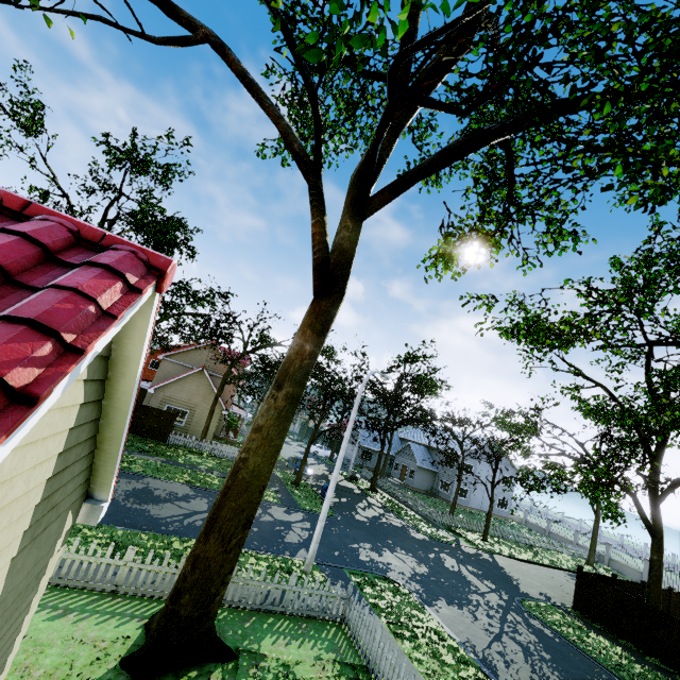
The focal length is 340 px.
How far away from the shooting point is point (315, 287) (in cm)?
987

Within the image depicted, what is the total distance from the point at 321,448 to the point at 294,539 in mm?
37449

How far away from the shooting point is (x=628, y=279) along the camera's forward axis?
1533cm

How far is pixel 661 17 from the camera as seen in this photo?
36.0 ft

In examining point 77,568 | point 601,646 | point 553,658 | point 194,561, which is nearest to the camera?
point 194,561

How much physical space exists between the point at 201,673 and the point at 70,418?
7283 mm

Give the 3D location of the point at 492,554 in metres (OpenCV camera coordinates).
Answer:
(11.66, 16.37, 26.00)

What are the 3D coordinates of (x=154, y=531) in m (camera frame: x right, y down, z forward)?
(-7.00, 7.24, 12.84)

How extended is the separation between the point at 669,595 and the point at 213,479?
3008 centimetres

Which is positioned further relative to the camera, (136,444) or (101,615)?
(136,444)

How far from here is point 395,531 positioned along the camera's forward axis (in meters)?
23.4

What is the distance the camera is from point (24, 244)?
242cm

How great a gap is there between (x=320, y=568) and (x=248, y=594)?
5.07 metres

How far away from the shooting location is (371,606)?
12.4 meters

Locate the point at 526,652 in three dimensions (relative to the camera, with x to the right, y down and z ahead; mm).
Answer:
(6950, 11662, 12672)

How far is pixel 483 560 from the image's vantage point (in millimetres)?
23359

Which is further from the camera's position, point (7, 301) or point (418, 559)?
point (418, 559)

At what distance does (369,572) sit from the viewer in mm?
15297

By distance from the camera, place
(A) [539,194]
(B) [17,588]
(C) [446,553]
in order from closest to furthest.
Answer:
(B) [17,588] → (A) [539,194] → (C) [446,553]

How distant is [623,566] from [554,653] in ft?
101

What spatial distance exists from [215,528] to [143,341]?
605 cm

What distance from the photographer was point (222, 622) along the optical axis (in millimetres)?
8906

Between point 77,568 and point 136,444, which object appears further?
point 136,444
